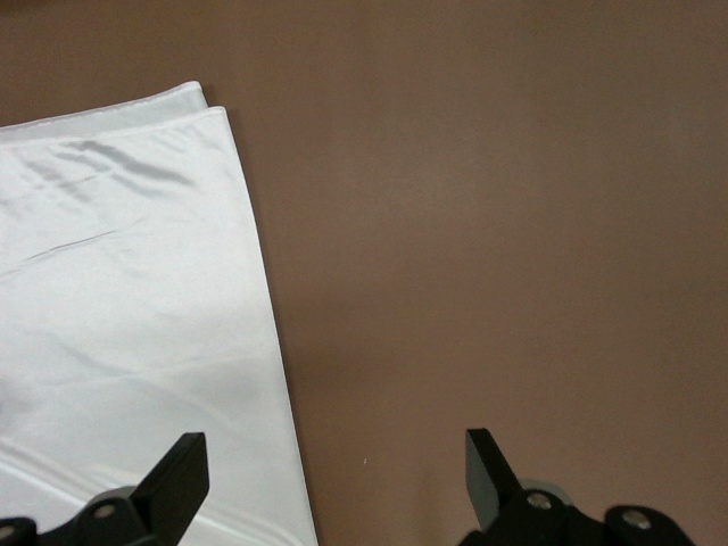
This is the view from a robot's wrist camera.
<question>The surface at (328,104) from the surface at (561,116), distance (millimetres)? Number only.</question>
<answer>322</answer>
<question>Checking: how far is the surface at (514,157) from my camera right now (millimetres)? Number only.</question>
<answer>610</answer>
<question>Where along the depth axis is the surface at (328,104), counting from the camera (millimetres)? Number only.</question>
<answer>595</answer>
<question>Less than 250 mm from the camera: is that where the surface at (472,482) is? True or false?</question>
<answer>true</answer>
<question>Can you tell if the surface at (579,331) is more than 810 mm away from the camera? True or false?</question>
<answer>false</answer>
